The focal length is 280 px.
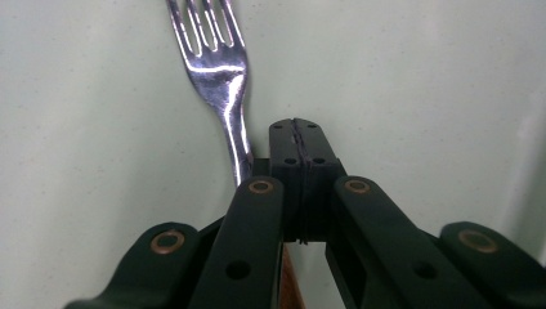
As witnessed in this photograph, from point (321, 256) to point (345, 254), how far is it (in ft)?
0.133

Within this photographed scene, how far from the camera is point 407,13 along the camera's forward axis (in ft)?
0.367

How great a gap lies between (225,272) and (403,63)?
0.104m

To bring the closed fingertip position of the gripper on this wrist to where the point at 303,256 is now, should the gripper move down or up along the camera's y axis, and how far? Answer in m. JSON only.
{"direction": "down", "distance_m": 0.033}

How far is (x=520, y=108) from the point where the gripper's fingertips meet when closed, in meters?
0.095

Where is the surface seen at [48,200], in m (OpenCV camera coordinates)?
(-0.086, 0.018, 0.107)

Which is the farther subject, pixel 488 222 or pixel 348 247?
pixel 488 222

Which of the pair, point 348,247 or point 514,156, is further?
point 514,156

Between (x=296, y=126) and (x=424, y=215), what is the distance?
0.064m

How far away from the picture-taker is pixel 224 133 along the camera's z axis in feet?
0.356

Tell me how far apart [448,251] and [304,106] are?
7.0cm

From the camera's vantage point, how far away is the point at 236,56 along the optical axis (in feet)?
0.358

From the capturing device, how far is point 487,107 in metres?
0.113

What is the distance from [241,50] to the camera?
0.358ft

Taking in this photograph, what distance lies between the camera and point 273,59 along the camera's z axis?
0.110 metres

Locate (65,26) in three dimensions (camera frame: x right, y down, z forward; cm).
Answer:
(-8.0, -4.9, 10.7)

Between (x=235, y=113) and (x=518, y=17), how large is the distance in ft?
0.399

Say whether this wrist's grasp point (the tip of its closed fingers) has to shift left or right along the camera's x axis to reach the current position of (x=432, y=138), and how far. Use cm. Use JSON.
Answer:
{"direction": "right", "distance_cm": 5.4}

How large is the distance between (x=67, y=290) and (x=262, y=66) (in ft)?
0.377

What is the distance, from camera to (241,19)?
0.359 feet

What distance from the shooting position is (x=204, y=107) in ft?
0.357

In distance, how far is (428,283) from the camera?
47mm

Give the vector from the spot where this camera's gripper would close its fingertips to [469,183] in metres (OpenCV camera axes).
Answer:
(0.070, 0.005, 0.000)

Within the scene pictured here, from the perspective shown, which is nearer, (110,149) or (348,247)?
(348,247)

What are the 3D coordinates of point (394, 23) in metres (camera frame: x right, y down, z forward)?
(0.050, -0.053, 0.112)
